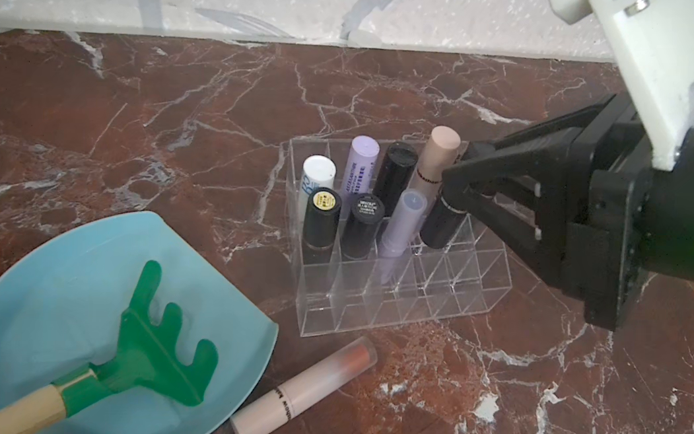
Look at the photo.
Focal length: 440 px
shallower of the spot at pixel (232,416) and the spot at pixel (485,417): spot at pixel (232,416)
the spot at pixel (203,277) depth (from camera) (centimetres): 30.1
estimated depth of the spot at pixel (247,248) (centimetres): 32.3
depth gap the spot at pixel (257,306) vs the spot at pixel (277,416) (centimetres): 5.2
